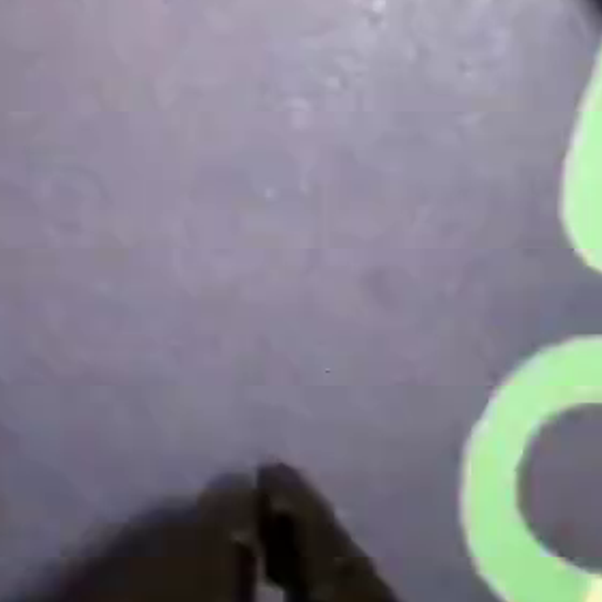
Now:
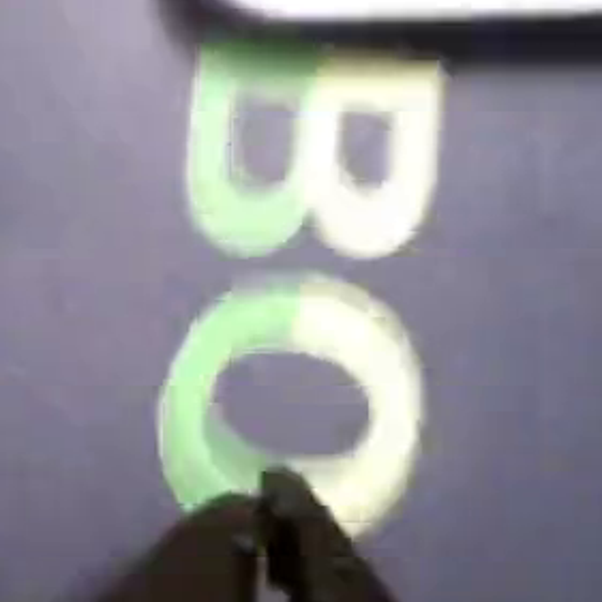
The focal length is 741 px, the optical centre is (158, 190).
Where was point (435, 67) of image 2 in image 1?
out of view
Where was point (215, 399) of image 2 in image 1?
[540, 449]
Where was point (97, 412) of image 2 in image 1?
[397, 435]
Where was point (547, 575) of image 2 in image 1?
out of view
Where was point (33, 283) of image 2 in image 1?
[349, 266]
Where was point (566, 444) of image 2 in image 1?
out of view
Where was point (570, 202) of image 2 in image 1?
out of view
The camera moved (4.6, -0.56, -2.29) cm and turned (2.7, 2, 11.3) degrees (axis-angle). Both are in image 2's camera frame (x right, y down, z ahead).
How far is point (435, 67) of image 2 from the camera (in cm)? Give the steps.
Same point in image 1: out of view, so can't triangulate
Depth by eye ≈ 13.0 cm
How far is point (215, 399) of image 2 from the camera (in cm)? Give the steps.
Same point in image 1: (540, 449)
Lens distortion: small
With the camera's turn undone = (540, 449) rotated by (-2.7, -2, -11.3) degrees = (560, 406)
Parallax in x = 560 - 215 = 345 px
Pixels from centre = 560 - 158 = 402 px
Depth = (focal length · move right - pixels from centre · move ahead) / parallax = (741 · 4.6 - 402 · (-2.29)) / 345 = (3408.6 - (-920.58)) / 345 = 4329.18 / 345 = 12.5 cm
